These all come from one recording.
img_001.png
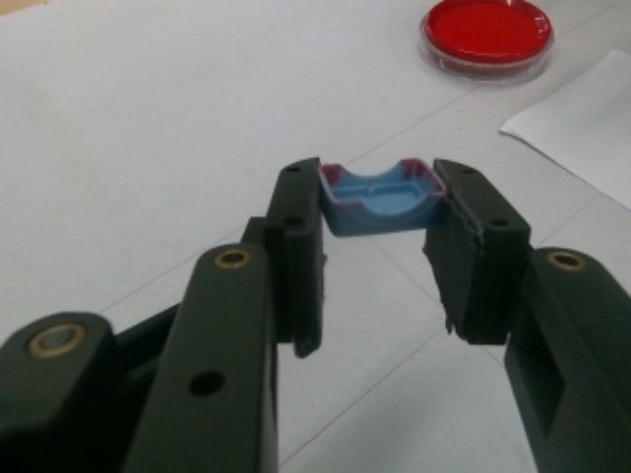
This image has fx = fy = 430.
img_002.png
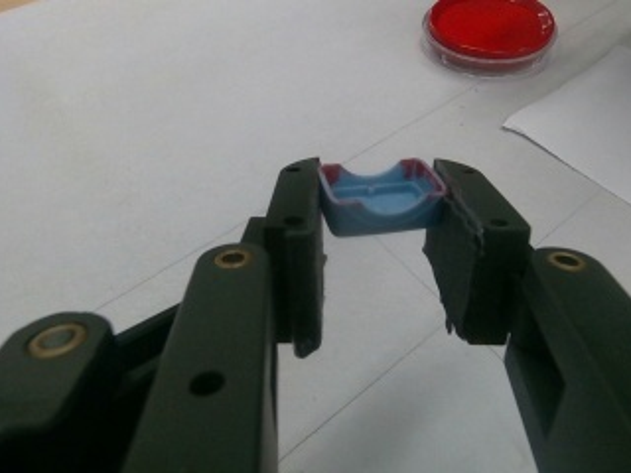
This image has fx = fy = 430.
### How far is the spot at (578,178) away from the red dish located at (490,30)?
The red dish located at (490,30) lies at a distance from the spot at (578,178) of about 11.3 cm.

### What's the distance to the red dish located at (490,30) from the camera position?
Seen from the camera, the red dish located at (490,30) lies at a depth of 24.9 cm.

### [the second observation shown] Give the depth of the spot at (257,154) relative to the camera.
The camera's distance to the spot at (257,154) comes out to 22.1 cm.

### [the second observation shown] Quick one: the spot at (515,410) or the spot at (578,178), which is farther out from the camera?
From the camera's viewpoint, the farther of the spot at (578,178) and the spot at (515,410) is the spot at (578,178).

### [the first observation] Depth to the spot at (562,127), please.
The depth of the spot at (562,127) is 21.5 cm.

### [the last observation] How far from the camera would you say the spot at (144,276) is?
The distance from the camera to the spot at (144,276) is 18.4 cm.

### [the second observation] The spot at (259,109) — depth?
Along the camera's viewing axis, the spot at (259,109) is 24.2 cm out.

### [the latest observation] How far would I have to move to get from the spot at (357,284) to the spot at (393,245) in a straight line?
Measured point to point, the spot at (357,284) and the spot at (393,245) are 2.4 cm apart.

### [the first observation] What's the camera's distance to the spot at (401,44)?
The spot at (401,44) has a depth from the camera of 27.2 cm.

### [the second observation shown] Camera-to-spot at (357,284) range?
The spot at (357,284) lies at roughly 17.2 cm from the camera.

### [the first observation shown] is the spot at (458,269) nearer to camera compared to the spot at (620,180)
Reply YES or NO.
YES

